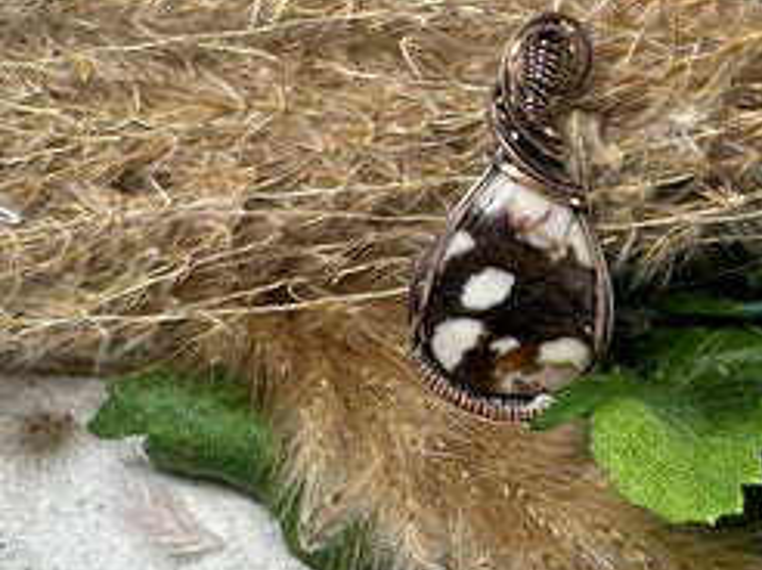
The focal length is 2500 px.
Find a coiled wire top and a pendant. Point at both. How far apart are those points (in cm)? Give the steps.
Coiled wire top: at (534, 97), depth: about 30.7 cm
Pendant: at (515, 252), depth: about 30.8 cm
Gap across the image: about 1.9 cm
Depth gap = 30.8 - 30.7 = 0.1 cm
Total distance = sqrt(gap across the image^2 + depth gap^2) = sqrt(1.9^2 + 0.1^2) = 1.9 cm
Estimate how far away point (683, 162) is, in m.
0.31
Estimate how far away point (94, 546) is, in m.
0.34
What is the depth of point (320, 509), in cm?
32.0
